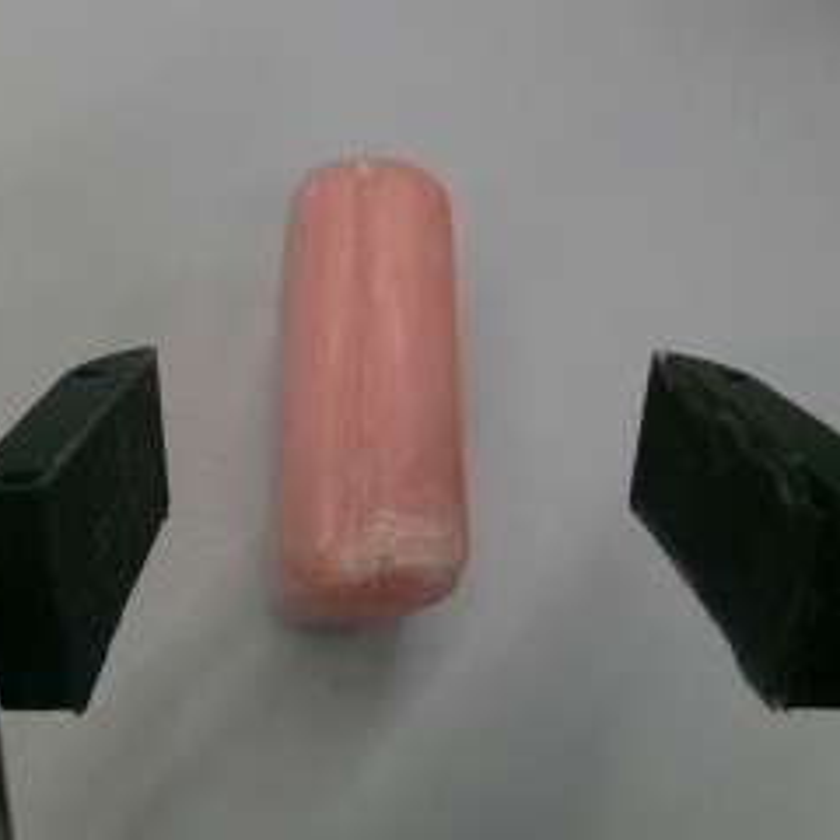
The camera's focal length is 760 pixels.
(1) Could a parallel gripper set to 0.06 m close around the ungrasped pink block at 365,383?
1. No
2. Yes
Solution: 2
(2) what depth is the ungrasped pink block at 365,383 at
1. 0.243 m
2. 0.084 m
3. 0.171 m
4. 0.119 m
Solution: 4
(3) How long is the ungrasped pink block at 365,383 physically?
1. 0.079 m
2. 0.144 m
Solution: 1
